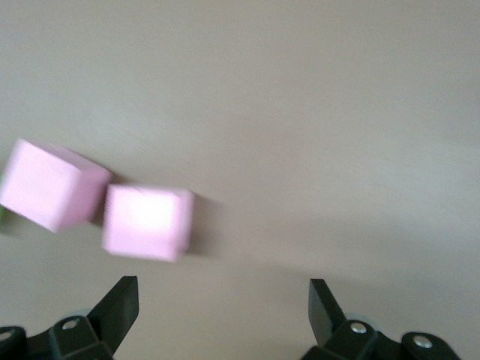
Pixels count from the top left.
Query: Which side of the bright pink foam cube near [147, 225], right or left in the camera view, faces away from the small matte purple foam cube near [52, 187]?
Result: right
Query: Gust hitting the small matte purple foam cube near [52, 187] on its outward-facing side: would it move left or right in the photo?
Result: right
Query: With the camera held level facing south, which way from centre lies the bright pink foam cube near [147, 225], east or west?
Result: east
